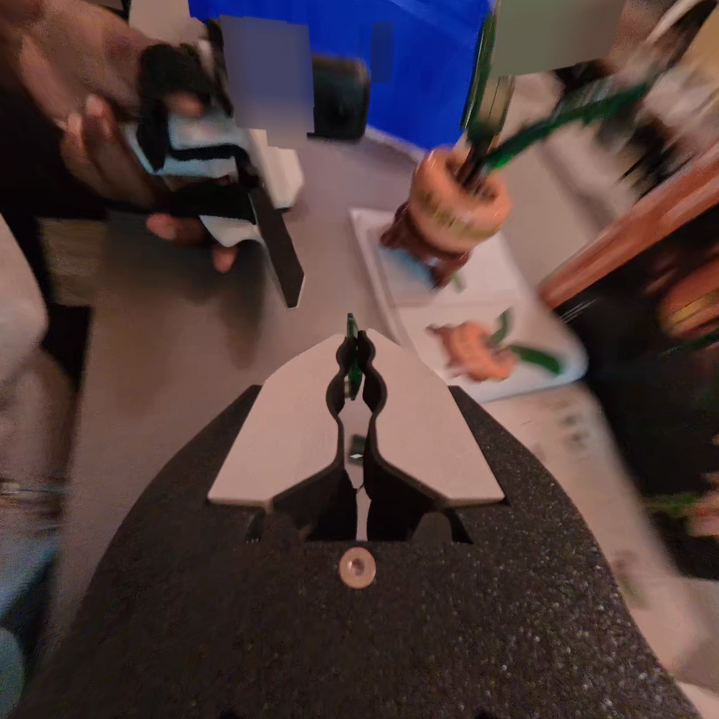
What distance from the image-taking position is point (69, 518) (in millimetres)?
128

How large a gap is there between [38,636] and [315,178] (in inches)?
13.01

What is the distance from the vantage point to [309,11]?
0.849 ft

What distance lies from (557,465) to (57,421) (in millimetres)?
336

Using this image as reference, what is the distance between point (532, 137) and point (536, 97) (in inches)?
25.25

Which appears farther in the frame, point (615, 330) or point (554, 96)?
point (554, 96)

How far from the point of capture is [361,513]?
0.171 m

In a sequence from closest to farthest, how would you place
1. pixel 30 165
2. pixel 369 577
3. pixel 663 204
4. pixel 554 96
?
pixel 369 577 → pixel 30 165 → pixel 663 204 → pixel 554 96

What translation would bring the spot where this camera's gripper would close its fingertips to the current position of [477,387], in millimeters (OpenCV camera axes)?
(90, 31, 83)

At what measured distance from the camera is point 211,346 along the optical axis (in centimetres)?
18.2

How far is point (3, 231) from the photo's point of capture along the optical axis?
12.7 centimetres

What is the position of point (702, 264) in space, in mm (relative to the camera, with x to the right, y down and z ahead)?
(240, -66, 211)

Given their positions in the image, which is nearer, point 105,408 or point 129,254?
point 105,408

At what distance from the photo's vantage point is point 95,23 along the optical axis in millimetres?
136

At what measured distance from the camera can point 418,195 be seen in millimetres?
226

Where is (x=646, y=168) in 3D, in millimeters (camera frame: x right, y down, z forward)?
(1603, -1068, 1684)

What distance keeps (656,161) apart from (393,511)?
2.447 meters

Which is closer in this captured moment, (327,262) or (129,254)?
(129,254)

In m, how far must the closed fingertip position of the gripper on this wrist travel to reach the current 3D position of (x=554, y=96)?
0.861

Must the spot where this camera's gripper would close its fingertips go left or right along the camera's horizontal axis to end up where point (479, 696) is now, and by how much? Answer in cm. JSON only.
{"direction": "right", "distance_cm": 1.6}

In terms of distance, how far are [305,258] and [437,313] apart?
11.7 centimetres

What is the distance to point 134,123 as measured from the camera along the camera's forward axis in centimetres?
15.2

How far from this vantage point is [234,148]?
6.79 inches

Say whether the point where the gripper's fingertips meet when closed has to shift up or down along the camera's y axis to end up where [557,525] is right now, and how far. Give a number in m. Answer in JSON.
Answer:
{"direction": "down", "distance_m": 0.043}

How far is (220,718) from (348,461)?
0.147m

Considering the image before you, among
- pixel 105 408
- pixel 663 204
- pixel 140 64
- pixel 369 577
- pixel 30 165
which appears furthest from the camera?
pixel 663 204

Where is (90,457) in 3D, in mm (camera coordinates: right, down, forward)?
(-125, 45, 140)
